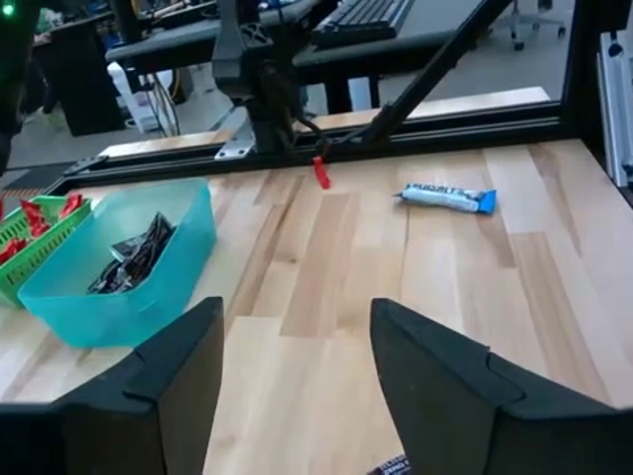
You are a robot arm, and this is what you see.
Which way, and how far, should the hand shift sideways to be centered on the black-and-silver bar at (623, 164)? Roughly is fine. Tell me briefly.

Maybe 319 mm to the right.

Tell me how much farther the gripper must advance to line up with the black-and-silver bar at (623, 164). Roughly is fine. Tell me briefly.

Roughly 289 mm ahead of the tips.

